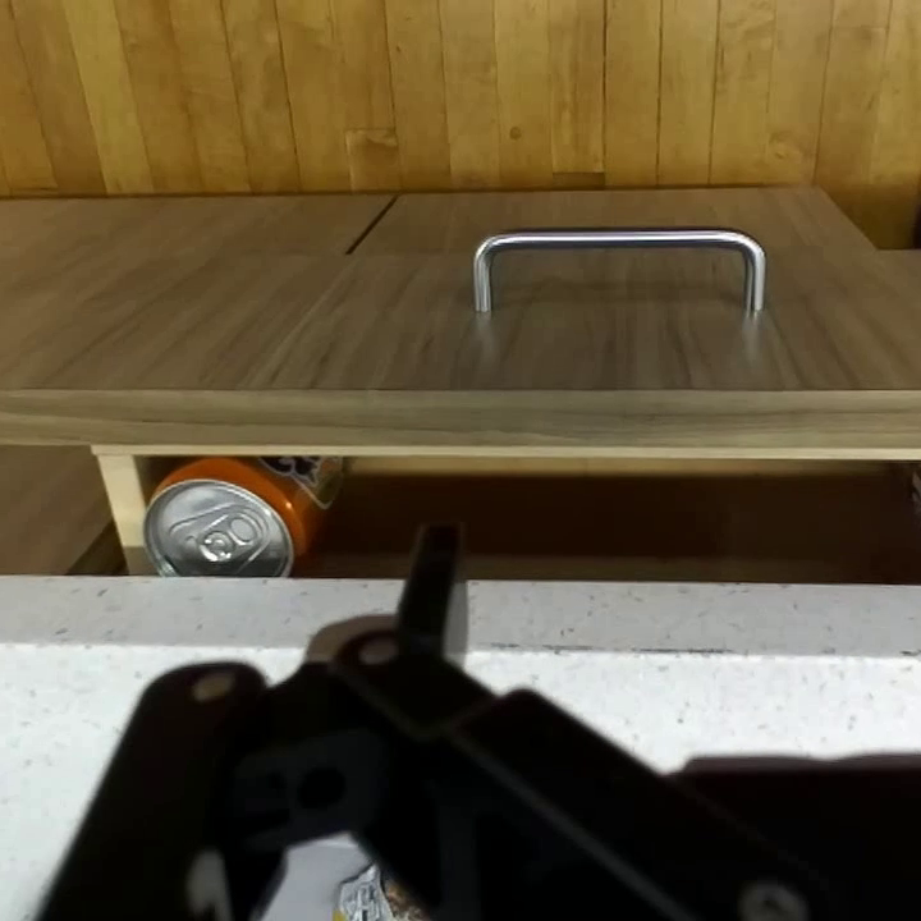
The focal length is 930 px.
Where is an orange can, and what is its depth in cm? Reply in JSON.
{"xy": [239, 507], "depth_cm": 32.3}
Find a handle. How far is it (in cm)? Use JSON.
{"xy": [649, 238], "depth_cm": 33.9}
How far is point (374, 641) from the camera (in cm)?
11.6
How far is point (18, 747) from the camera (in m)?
0.308
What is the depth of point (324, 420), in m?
0.298
